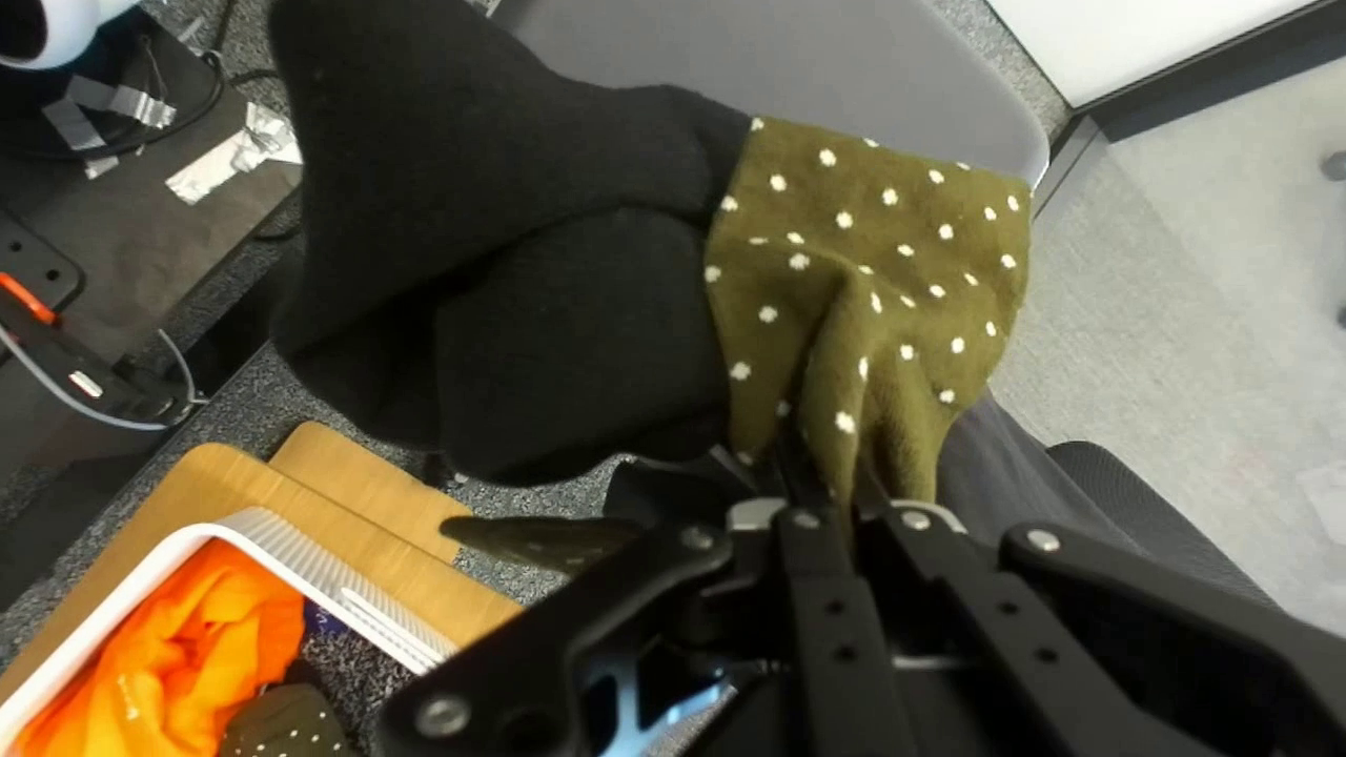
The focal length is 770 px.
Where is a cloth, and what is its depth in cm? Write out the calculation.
Pixel: (873, 272)
Endpoints: (706, 284), (999, 360)
Apparent size = sqrt((999 - 706)^2 + (360 - 284)^2) = 303 px
True size: about 6.7 cm
Distance from the camera = focal length * true size / apparent size = 770 * 6.7 / 303 = 17.0 cm
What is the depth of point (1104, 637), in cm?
11.2
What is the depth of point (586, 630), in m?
0.099
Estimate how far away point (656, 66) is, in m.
0.611
